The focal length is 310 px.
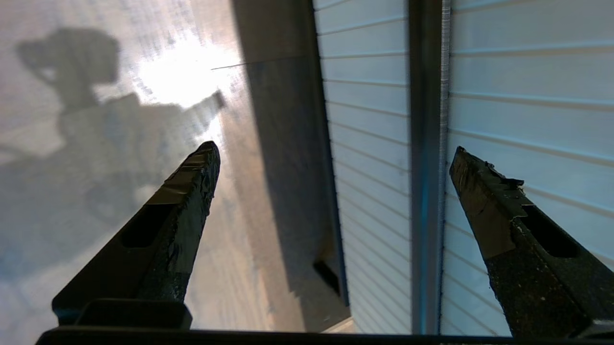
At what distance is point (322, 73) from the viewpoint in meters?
0.308

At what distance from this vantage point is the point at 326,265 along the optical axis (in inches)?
20.12

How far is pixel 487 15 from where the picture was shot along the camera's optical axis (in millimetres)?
143

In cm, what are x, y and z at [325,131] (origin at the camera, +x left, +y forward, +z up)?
(-1.7, 33.4, 4.6)

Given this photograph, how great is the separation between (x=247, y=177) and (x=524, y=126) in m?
0.335

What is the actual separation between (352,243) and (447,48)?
0.777 ft

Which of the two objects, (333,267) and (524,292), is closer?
(524,292)

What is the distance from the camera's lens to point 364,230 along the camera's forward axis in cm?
31.4

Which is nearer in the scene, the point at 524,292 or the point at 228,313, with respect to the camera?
the point at 524,292

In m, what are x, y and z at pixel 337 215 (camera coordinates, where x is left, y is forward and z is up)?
(-0.033, 0.374, -0.050)

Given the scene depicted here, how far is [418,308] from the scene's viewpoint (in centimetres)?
24.1

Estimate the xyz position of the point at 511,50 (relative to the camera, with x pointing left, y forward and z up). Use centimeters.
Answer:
(-8.9, 13.7, 5.5)

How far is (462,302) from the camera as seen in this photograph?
0.211m

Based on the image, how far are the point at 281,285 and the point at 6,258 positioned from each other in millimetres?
340

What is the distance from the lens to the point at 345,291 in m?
0.421

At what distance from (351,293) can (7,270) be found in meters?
0.385

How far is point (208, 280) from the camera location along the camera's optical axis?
43.9 cm

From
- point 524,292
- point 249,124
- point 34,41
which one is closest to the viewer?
point 524,292

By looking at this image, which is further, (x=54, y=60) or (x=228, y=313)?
(x=228, y=313)

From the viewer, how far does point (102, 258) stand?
0.232 feet

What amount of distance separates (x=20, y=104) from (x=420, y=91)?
0.363 metres

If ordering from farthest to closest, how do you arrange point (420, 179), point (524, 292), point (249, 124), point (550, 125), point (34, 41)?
point (249, 124) → point (34, 41) → point (420, 179) → point (550, 125) → point (524, 292)

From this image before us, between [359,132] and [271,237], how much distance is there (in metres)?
0.254
